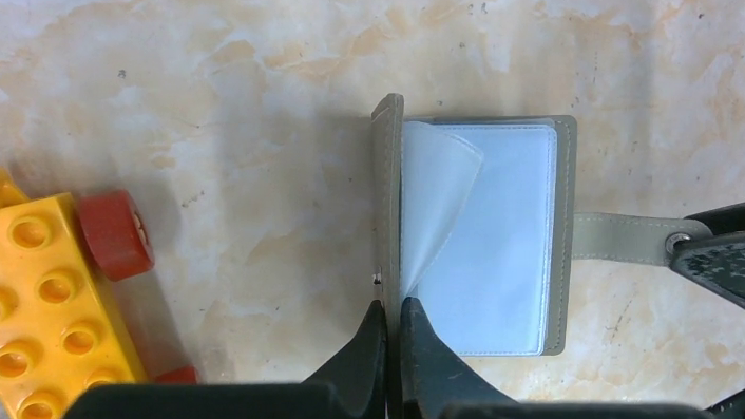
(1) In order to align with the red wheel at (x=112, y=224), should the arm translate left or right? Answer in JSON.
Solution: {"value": "left"}
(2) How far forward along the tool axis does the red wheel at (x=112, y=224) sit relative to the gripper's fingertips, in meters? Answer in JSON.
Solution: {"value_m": 0.008}
